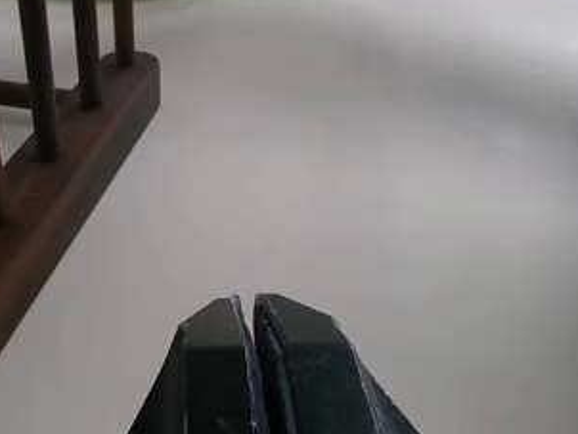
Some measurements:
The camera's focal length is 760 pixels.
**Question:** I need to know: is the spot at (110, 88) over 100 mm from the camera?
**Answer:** yes

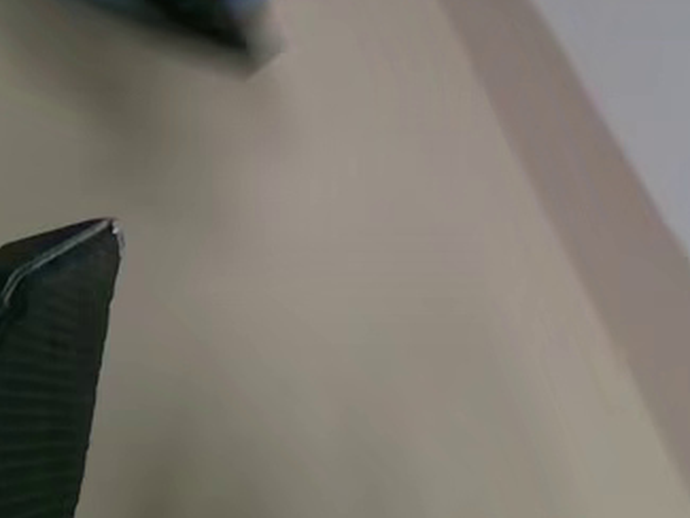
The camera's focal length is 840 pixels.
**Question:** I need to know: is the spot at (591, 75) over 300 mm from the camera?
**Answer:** yes

